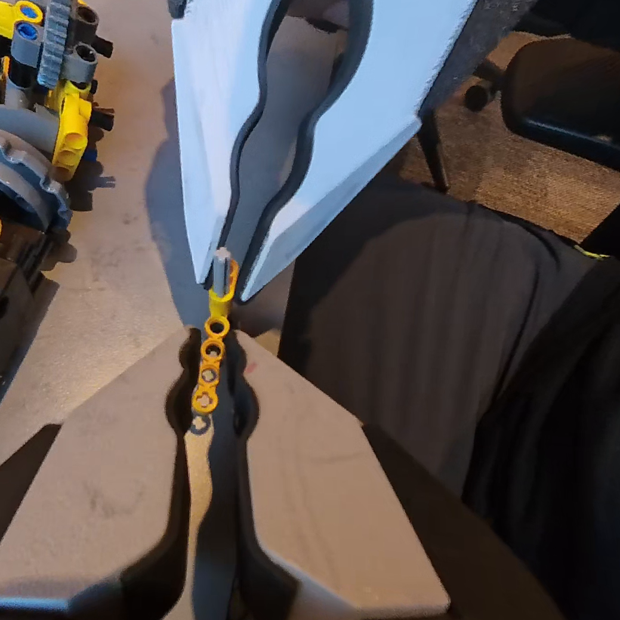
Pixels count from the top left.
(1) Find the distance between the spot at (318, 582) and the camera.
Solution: 6.3 cm
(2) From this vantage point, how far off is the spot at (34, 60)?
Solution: 13.9 cm
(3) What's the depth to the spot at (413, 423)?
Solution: 27.9 cm
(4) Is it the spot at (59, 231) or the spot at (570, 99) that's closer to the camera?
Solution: the spot at (59, 231)
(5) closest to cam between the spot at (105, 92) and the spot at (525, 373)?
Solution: the spot at (105, 92)
